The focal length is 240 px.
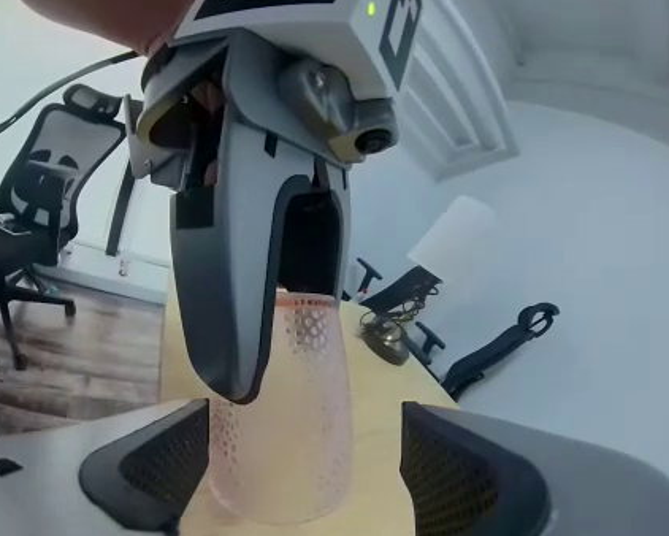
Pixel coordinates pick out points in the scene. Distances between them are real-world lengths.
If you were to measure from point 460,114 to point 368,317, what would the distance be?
5.776 feet

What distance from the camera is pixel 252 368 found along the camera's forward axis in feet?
0.297

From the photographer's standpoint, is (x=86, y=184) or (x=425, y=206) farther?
(x=425, y=206)

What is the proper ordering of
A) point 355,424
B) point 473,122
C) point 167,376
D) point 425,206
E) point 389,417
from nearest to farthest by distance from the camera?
point 167,376
point 355,424
point 389,417
point 473,122
point 425,206

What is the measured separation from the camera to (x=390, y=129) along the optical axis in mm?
120

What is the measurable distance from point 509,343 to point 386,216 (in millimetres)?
1219

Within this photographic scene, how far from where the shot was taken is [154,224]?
4.207 ft

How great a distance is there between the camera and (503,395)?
113.8cm

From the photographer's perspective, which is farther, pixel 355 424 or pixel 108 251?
pixel 108 251

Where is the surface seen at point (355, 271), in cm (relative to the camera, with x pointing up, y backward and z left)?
(-3.1, -192.5, -17.2)

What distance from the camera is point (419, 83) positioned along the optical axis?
56.21 inches

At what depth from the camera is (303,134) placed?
0.105 m

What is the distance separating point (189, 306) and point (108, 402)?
1024 mm

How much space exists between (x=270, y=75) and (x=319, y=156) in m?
0.046

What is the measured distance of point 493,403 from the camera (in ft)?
3.790

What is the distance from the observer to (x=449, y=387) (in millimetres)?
1013

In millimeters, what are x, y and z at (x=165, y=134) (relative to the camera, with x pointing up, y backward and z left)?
(68, -92, 79)

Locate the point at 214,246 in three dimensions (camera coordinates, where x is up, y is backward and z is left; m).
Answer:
(0.008, -0.080, 0.043)

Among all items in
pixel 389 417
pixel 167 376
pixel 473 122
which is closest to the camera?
pixel 167 376

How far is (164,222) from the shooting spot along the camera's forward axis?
4.306 feet

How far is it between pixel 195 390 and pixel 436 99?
6.748 ft

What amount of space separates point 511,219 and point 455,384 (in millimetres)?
1102

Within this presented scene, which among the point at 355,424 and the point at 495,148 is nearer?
the point at 355,424
